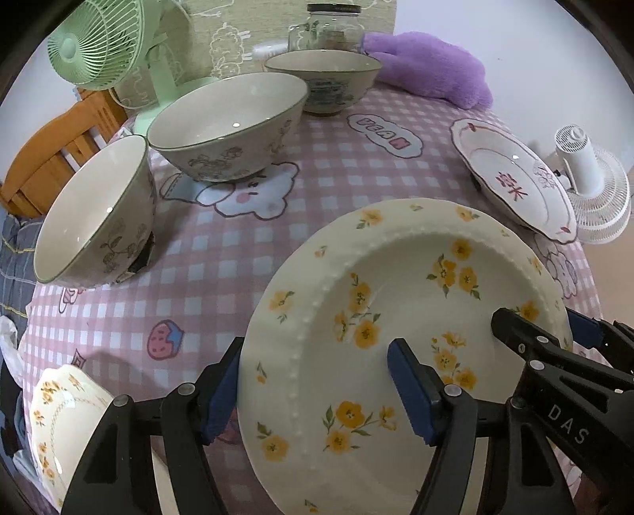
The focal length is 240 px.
The estimated depth of the point at (188, 303) from the camera is 0.144 m.
Comparing how far the point at (458, 210) and the pink checked cloth @ (237, 253) are from the camera, the nearer is the point at (458, 210).
The point at (260, 478) is at a depth of 0.074 m.
The distance of the point at (458, 210) from the pink checked cloth @ (237, 253) is about 0.149 m.
